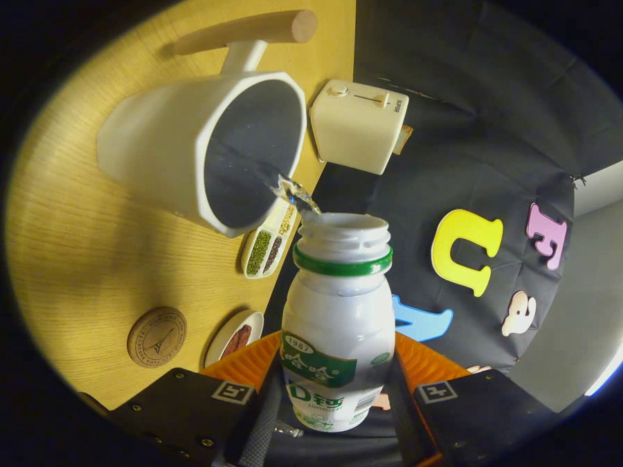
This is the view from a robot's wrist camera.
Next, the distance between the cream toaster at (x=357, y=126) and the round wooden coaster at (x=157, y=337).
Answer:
about 40.7 cm
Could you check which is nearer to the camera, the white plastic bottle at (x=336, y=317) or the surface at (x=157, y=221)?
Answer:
the white plastic bottle at (x=336, y=317)
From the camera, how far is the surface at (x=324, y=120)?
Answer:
about 32.8 cm
